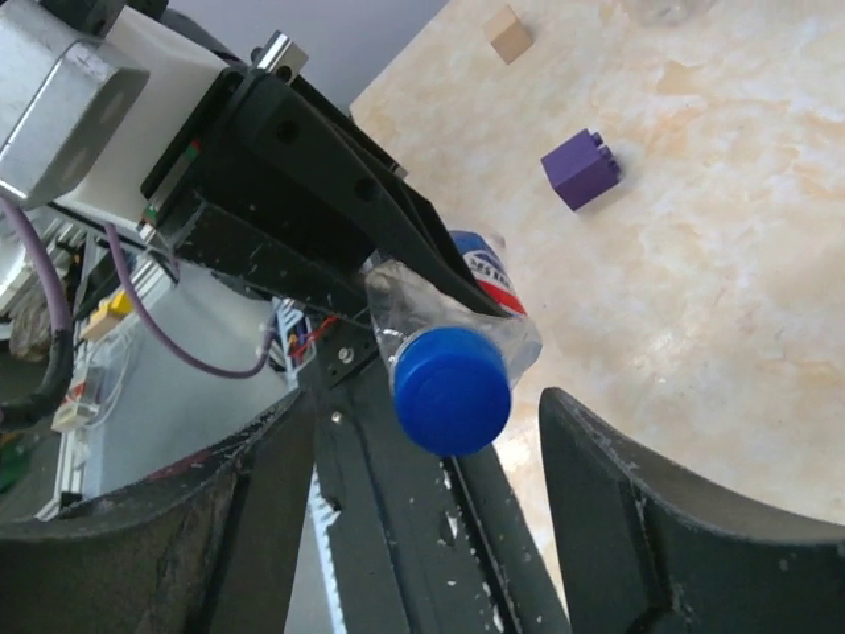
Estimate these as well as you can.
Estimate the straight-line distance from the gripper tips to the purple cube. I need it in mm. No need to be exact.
281mm
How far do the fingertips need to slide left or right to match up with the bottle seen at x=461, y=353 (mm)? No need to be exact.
8mm to the right
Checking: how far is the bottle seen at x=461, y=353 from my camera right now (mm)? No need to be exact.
138mm
